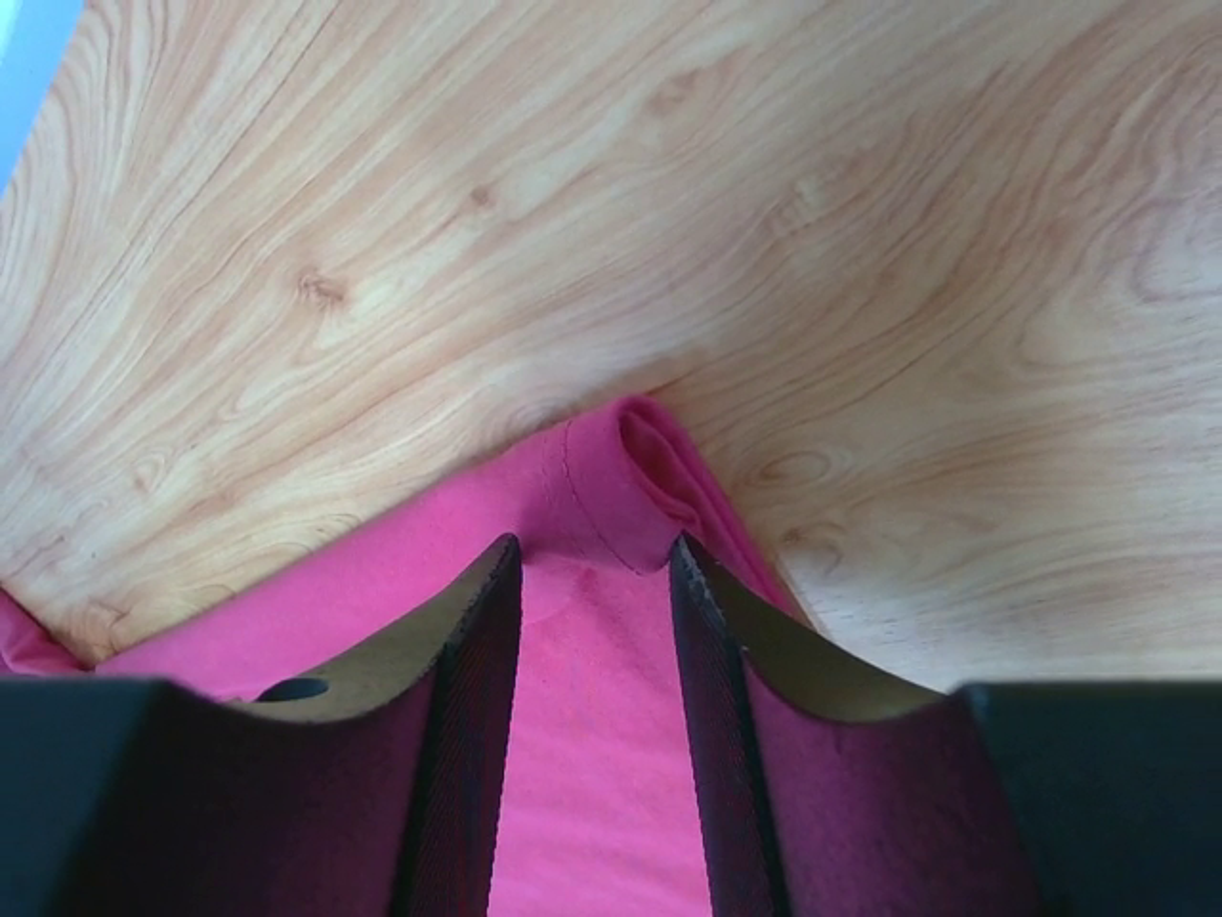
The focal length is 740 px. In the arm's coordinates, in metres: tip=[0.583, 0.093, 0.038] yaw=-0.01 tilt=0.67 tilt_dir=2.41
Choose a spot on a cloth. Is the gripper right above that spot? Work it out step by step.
Cloth: pixel (600, 491)
Going straight down, the gripper lands at: (600, 553)
Error right in the picture ≈ 0.001 m
Error up in the picture ≈ 0.015 m
Picture right, in the arm's axes = (cos(yaw), sin(yaw)) = (cos(-0.01), sin(-0.01)) = (1.000, -0.010)
Picture up, in the arm's axes = (-sin(yaw), cos(yaw)) = (0.010, 1.000)
Move = error right × picture right + error up × picture up = 0.001 × (1.000, -0.010) + 0.015 × (0.010, 1.000) = (0.001, 0.015) m
New position = tip + move = (0.583, 0.093) + (0.001, 0.015) = (0.584, 0.108) m
Distance to move = √(0.001² + 0.015²) = 0.015 m
Lined up (within 0.02 m)? 0.015 < 0.02, so yes
